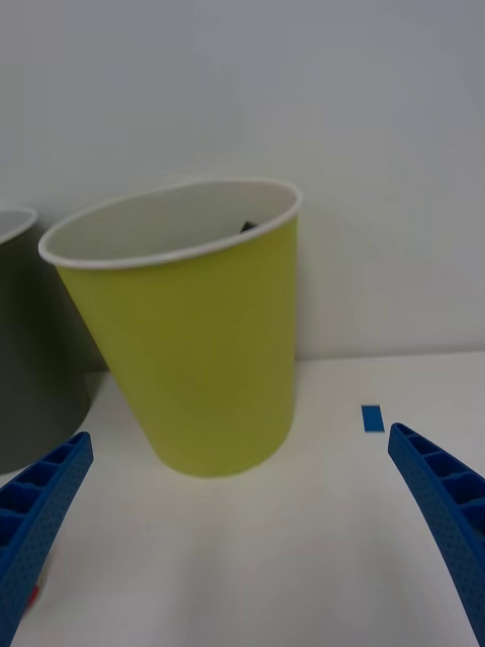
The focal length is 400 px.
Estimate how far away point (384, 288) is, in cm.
44.5
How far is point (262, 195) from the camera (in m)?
0.356
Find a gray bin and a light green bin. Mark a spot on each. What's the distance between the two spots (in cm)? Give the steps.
Gray bin: pixel (26, 355), depth ≈ 37.4 cm
Light green bin: pixel (197, 334), depth ≈ 26.9 cm
Offset in the image plane ≈ 17.6 cm
Depth offset = 37.4 − 26.9 = 10.5 cm
Total distance = √(offset in the image plane² + depth offset²) = √(17.6² + 10.5²) = 20.5 cm
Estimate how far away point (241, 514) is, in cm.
33.4
